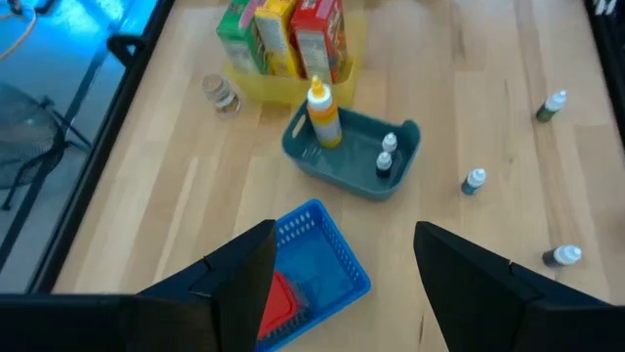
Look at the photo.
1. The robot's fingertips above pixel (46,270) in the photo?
yes
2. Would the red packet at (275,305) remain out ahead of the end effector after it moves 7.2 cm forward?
yes
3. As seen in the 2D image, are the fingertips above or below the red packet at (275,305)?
above
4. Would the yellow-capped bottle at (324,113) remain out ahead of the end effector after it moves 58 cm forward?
no
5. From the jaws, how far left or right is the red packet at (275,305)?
4.7 cm left
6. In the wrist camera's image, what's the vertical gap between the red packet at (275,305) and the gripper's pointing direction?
15.2 cm down
